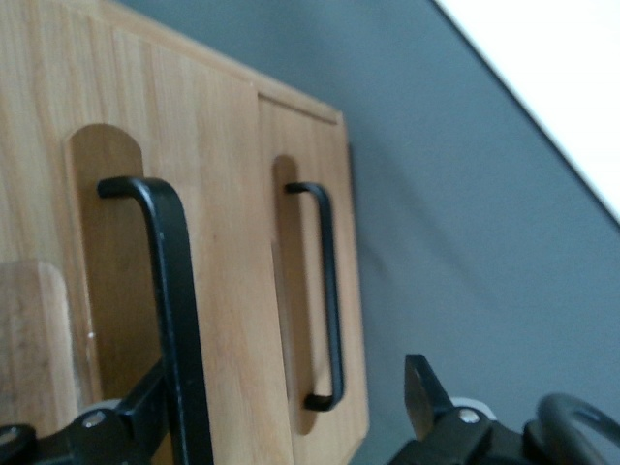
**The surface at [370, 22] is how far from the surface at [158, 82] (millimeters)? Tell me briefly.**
The distance from the surface at [158, 82] to the surface at [370, 22] is 267 mm.

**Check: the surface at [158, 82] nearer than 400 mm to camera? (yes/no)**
Yes.

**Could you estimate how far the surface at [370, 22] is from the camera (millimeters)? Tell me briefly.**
Along the camera's viewing axis, the surface at [370, 22] is 367 mm out.

